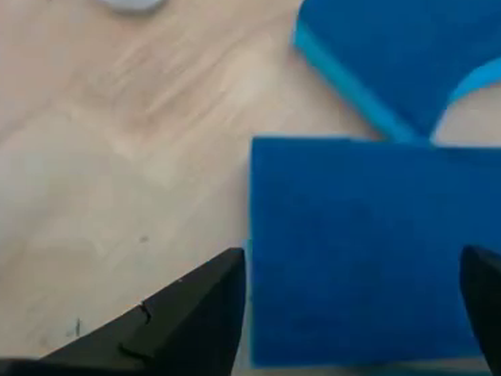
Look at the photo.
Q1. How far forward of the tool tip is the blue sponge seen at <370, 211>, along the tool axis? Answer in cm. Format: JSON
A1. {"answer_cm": 1.9}

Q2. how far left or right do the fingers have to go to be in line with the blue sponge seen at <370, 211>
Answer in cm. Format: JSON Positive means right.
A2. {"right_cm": 0.7}

